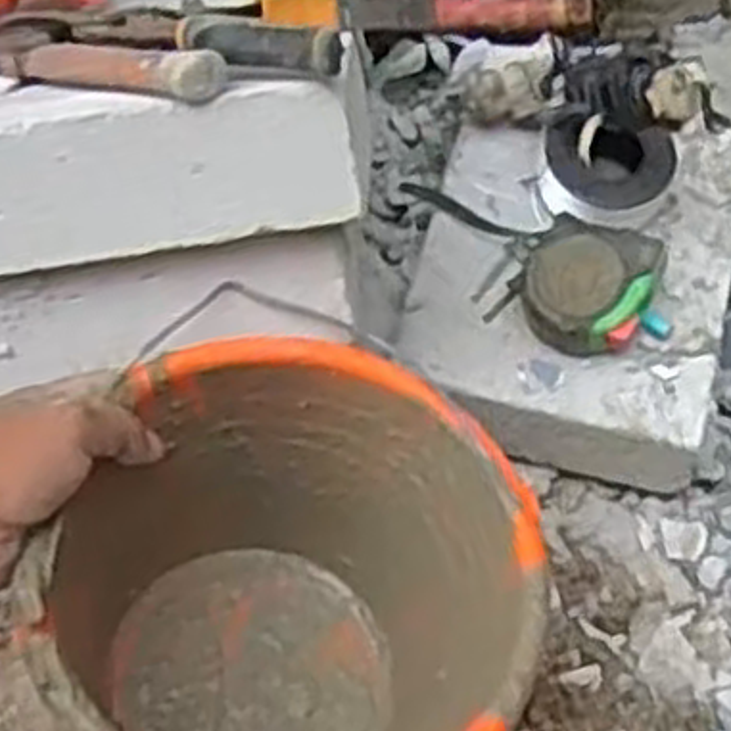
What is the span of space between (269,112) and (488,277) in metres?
0.241

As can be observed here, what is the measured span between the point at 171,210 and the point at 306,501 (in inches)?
7.84

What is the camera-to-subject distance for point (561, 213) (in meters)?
0.858

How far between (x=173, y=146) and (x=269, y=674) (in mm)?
301

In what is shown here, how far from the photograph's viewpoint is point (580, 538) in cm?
88.3

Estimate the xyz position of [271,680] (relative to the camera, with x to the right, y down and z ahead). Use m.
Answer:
(-0.051, 0.172, 0.783)

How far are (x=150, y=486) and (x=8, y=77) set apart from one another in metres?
0.241

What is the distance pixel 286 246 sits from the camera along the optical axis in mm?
713

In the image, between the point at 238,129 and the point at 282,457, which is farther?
the point at 282,457

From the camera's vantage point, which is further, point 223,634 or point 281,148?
point 223,634

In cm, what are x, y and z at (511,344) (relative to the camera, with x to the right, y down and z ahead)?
(9.0, -1.3, 84.6)

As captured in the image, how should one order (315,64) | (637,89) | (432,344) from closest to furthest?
1. (315,64)
2. (637,89)
3. (432,344)

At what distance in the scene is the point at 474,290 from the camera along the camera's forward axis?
859mm

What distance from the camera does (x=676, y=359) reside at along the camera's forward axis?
0.838 metres

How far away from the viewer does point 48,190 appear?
0.684 metres

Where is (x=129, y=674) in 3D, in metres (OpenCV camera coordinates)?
(-0.125, 0.164, 0.767)

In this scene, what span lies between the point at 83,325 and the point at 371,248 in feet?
0.875

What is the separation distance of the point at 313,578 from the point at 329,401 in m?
0.135

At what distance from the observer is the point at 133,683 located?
765 millimetres

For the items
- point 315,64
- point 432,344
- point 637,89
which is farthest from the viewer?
point 432,344

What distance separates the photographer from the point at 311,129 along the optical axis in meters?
0.664

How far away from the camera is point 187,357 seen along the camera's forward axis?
27.53 inches

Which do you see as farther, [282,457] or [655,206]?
[655,206]
